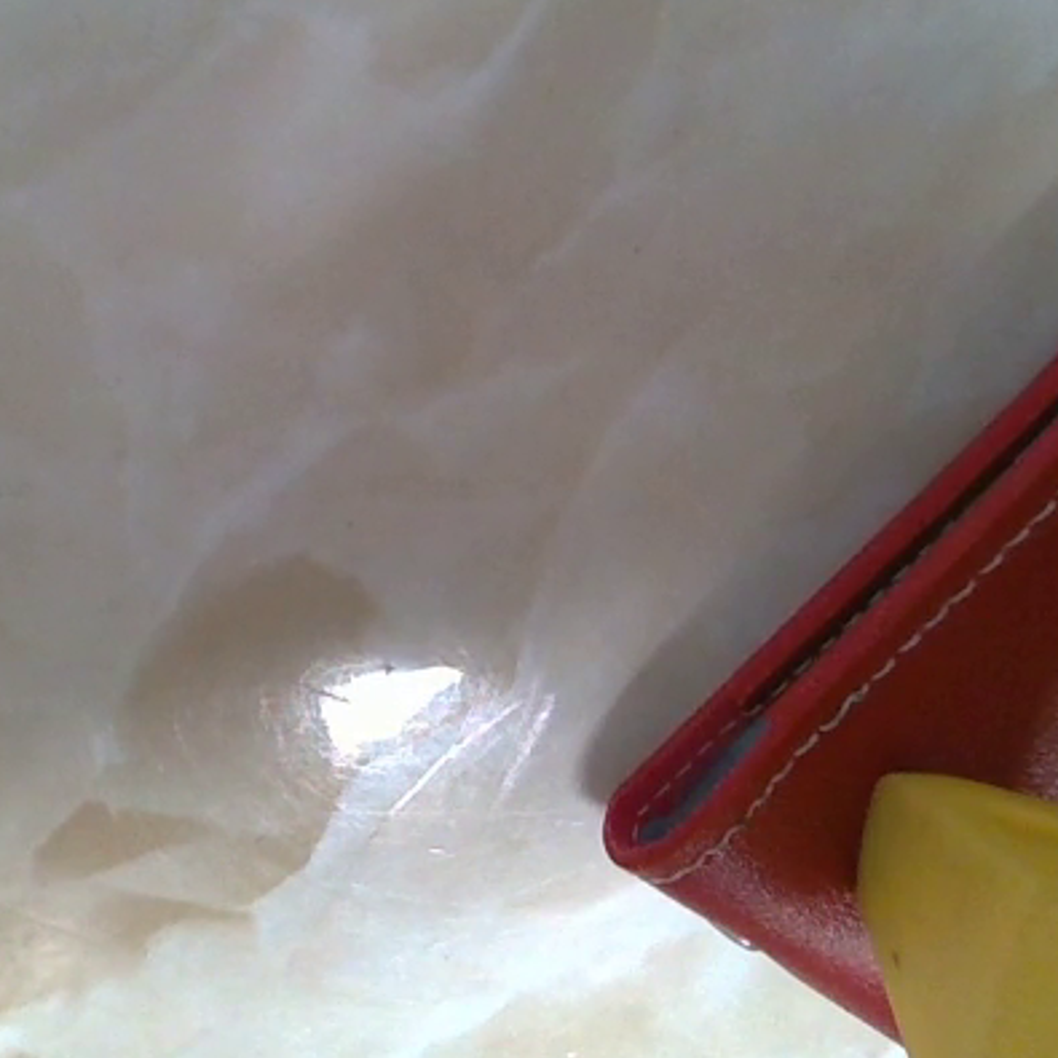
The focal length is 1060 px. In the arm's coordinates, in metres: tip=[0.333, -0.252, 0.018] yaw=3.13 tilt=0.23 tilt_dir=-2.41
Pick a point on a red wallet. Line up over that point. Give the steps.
Red wallet: at (1037, 633)
Where the gripper would land: (373, 785)
Error right in the image ≈ 0.054 m
Error up in the image ≈ 0.020 m
Image right, in the arm's axes = (cos(yaw), sin(yaw)) = (cos(3.13), sin(3.13)) = (-1.000, 0.012)
Image up, in the arm's axes = (-sin(yaw), cos(yaw)) = (-0.012, -1.000)
Move = error right * image right + error up * image up = 0.054 * (-1.000, 0.012) + 0.020 * (-0.012, -1.000) = (-0.054, -0.019) m
Target = tip + move = (0.333, -0.252) + (-0.054, -0.019) = (0.279, -0.271) m
Length of the move = sqrt((-0.054)^2 + (-0.019)^2) = 0.057 m
Already lined up (within 0.02 m)? 0.057 >= 0.02, so no
